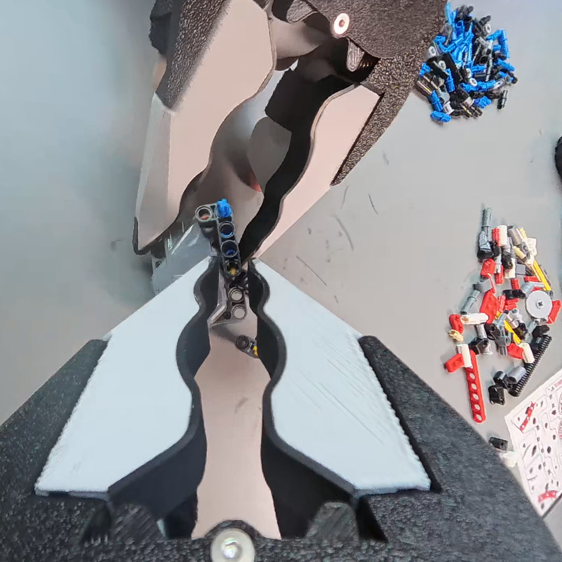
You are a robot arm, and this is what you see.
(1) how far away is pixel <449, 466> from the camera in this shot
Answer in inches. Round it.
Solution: That's 3 inches.
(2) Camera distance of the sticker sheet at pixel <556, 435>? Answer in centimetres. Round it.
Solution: I'd say 38 centimetres.
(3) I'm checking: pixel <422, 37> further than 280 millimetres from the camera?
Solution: No
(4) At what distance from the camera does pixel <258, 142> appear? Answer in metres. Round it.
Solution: Estimated at 0.21 metres.
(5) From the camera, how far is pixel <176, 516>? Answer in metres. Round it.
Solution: It's about 0.18 metres away.
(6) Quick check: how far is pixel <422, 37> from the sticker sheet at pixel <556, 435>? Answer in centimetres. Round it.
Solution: About 37 centimetres.
